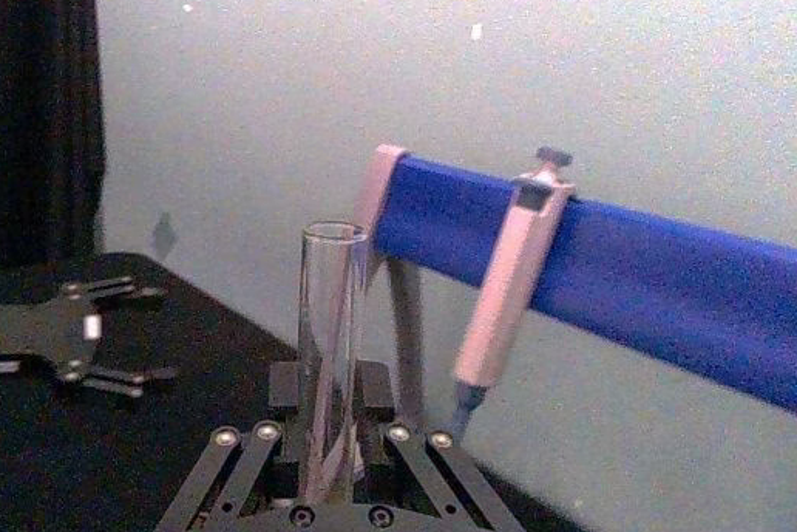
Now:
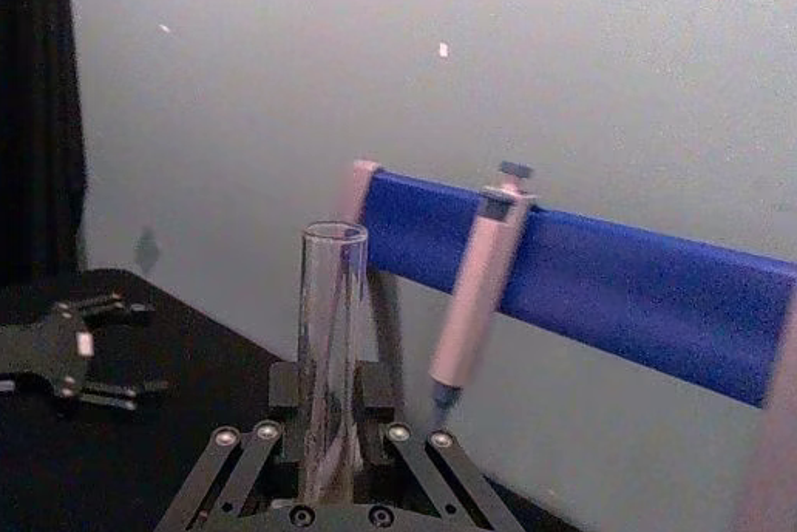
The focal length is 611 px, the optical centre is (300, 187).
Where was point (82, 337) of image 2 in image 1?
[90, 320]
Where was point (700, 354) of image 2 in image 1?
[758, 363]
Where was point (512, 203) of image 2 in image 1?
[548, 192]
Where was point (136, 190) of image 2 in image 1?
[154, 175]
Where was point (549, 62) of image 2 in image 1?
[590, 44]
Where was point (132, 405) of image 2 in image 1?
[137, 393]
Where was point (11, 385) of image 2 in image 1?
[14, 367]
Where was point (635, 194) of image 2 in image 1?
[681, 187]
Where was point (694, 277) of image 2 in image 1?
[753, 277]
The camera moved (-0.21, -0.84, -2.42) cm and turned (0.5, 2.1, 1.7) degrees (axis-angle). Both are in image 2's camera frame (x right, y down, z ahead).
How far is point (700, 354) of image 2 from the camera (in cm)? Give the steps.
In image 1: (758, 363)
Lens distortion: small
Without the rotation = (758, 363) rotated by (-0.5, -2.1, -1.7) degrees = (730, 351)
Disparity in x = 730 − 700 = 30 px
Pixels from centre = 730 − 300 = 430 px
Depth = (focal length × move right − pixels from centre × move ahead) ÷ disparity = (611 × (-0.21) − 430 × (-2.42)) ÷ 30 = (-128.31 − (-1040.6)) ÷ 30 = 912.29 ÷ 30 = 30.4 cm
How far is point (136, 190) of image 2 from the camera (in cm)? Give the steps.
In image 1: (154, 175)
Lens distortion: small
Without the rotation = (154, 175) rotated by (-0.5, -2.1, -1.7) degrees = (130, 185)
Disparity in x = 130 − 136 = -6 px, too small to triangulate
Depth by eye ≈ 91.9 cm
